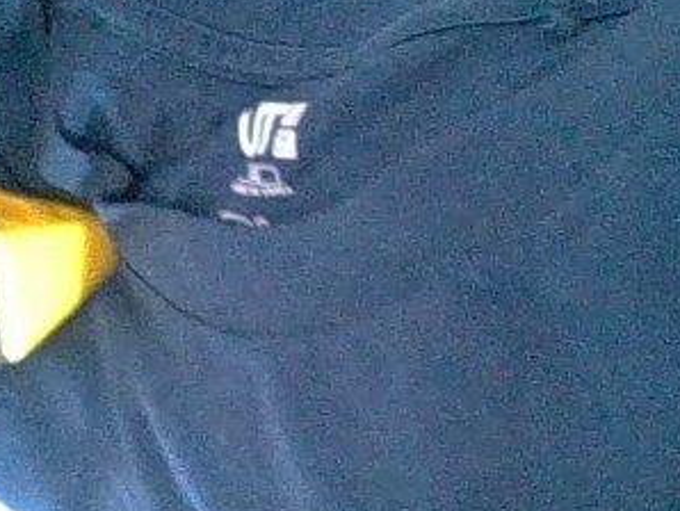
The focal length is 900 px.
Of the spot at pixel (14,46) and the spot at pixel (389,322), the one in front from the camera's view is the spot at pixel (389,322).
Of the spot at pixel (119,341) and the spot at pixel (336,452), the one in front from the camera's view is the spot at pixel (336,452).
Of the spot at pixel (51,174) and the spot at pixel (452,466), the one in front from the camera's view is the spot at pixel (452,466).
